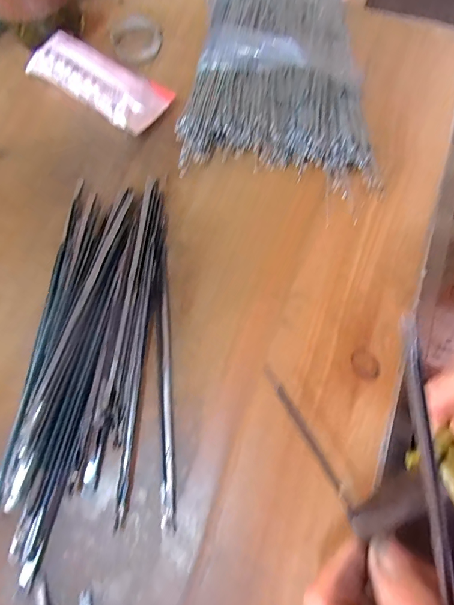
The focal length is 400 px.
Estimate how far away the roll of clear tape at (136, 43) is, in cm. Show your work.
Endpoints: (110, 39), (163, 39)
True span ≈ 4.9 cm
Span in the image = 163 − 110 = 53 px
Distance = focal length × true span / span in the image = 400 × 4.9 / 53 = 37.0 cm
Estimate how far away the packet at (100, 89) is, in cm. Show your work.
Endpoints: (37, 48), (159, 117)
True span ≈ 12.0 cm
Span in the image = √((159 − 37)² + (117 − 48)²) = 140 px
Distance = focal length × true span / span in the image = 400 × 12.0 / 140 = 34.3 cm
